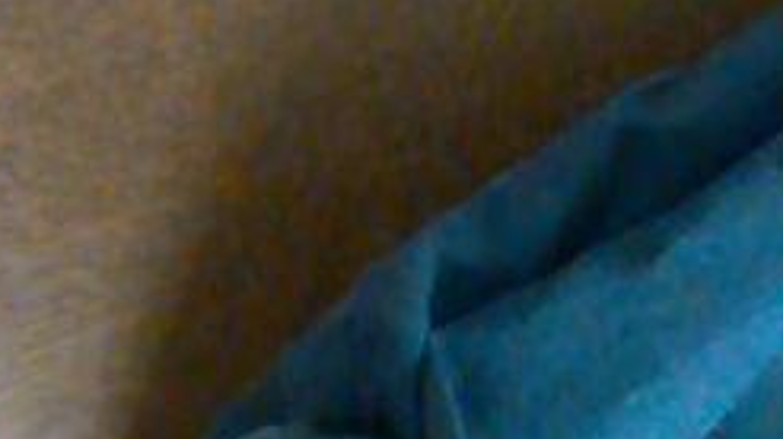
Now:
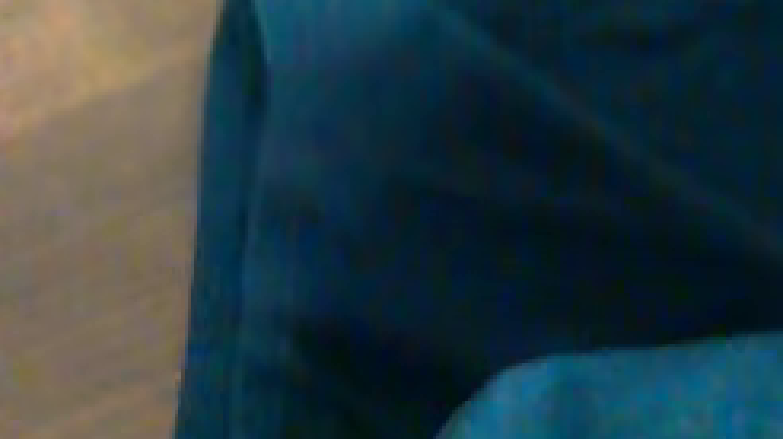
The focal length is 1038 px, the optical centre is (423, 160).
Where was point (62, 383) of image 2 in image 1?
out of view
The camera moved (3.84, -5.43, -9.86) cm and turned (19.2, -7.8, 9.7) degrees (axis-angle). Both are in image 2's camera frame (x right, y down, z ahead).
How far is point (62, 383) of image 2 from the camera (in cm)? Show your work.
Same point in image 1: out of view, so can't triangulate
Depth: about 29.8 cm
